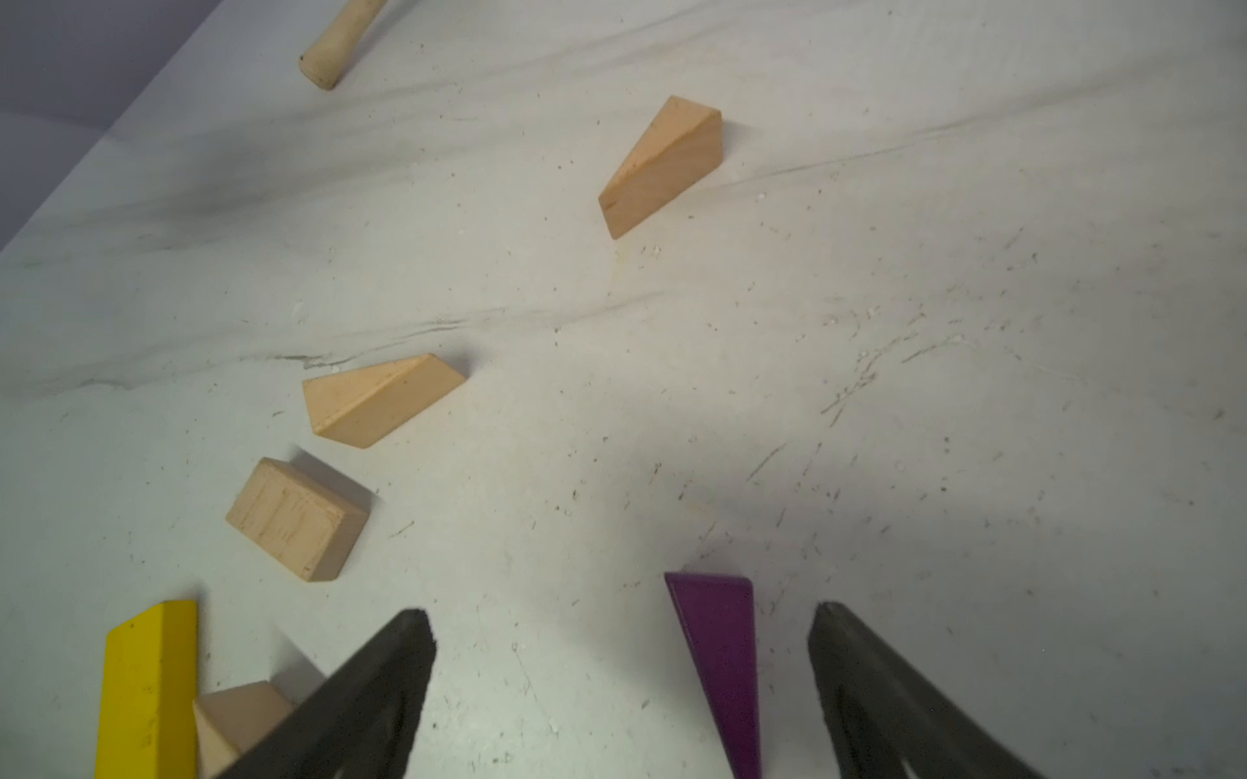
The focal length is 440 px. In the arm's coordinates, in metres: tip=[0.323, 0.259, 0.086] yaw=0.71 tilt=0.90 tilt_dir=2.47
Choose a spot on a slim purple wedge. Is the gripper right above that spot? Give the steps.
Slim purple wedge: pixel (719, 646)
Where the gripper would land: (663, 615)
Offset right in the image ≈ 0.020 m
Offset up in the image ≈ -0.006 m
Image right, in the arm's axes = (cos(yaw), sin(yaw)) = (cos(0.71), sin(0.71)) = (0.758, 0.652)
Image up, in the arm's axes = (-sin(yaw), cos(yaw)) = (-0.652, 0.758)
Move = offset right × image right + offset up × image up = 0.020 × (0.758, 0.652) + (-0.006) × (-0.652, 0.758) = (0.019, 0.008) m
Target = tip + move = (0.323, 0.259) + (0.019, 0.008) = (0.342, 0.267) m
Length of the move = √(0.019² + 0.008²) = 0.021 m
Lined up (within 0.02 m)? 0.021 ≥ 0.02, so no
